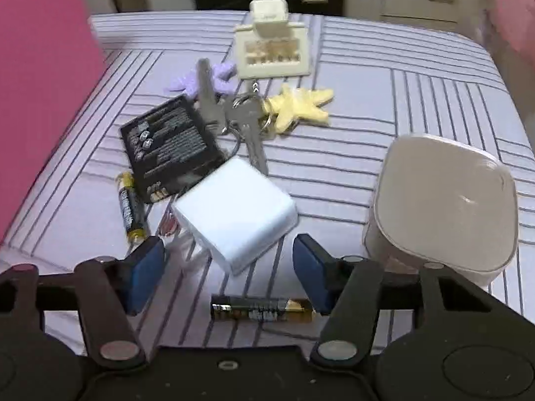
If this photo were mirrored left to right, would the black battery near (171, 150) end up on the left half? no
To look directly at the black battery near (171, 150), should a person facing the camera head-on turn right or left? right
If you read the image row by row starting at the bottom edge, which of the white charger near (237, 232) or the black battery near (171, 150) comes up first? the white charger
